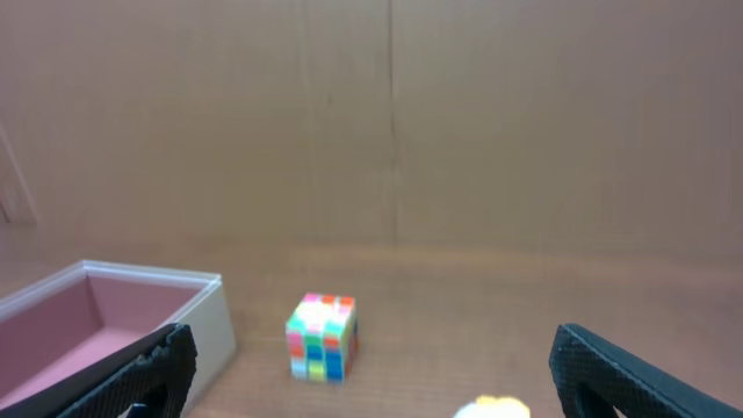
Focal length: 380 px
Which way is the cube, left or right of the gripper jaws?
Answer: left
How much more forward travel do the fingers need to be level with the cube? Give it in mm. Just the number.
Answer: 211
